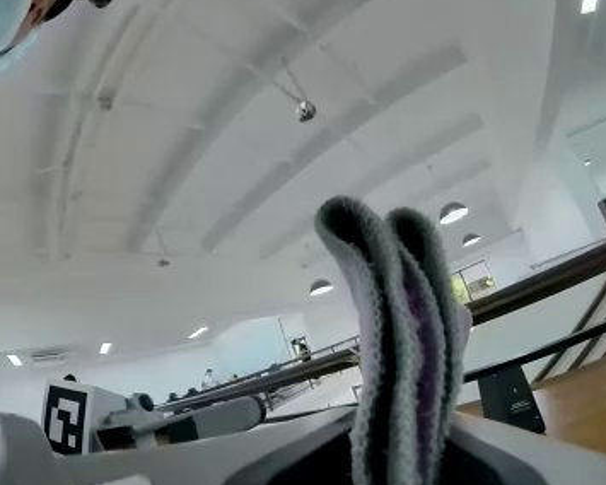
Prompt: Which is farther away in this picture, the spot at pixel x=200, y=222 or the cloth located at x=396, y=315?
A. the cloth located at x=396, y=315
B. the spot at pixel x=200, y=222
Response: B.

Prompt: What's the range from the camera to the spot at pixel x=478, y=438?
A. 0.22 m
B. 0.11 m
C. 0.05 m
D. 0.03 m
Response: C.

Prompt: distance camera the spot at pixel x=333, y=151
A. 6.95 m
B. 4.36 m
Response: B.

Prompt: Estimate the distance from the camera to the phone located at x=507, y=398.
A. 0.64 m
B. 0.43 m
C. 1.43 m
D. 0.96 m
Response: B.

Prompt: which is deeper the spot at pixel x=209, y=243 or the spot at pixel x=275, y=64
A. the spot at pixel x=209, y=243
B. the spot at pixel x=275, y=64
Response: A.

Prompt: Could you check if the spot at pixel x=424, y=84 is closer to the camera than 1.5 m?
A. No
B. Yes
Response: A.

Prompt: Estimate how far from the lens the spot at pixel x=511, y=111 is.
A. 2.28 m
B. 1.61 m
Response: A.

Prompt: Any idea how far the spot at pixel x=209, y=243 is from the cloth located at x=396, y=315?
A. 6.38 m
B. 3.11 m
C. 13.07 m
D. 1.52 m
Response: A.

